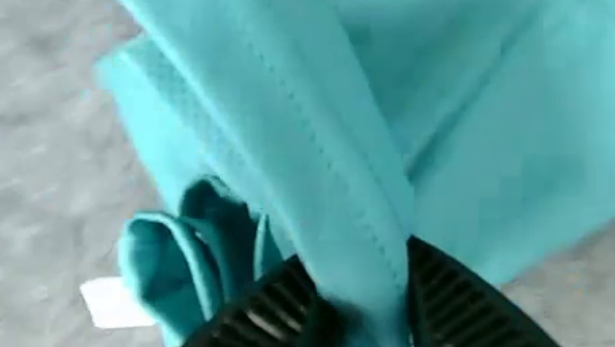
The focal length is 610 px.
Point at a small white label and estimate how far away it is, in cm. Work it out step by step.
Location: (111, 300)
Edge pixels: (105, 277), (125, 327)
Apparent span = sqrt((125 - 105)^2 + (327 - 277)^2) = 54 px
True span: about 2.1 cm
Depth = focal length * true span / apparent span = 610 * 2.1 / 54 = 23.7 cm
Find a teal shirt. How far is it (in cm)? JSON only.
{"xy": [549, 100], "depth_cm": 21.2}
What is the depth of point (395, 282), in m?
0.114
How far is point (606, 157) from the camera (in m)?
0.217
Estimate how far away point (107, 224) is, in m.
0.227
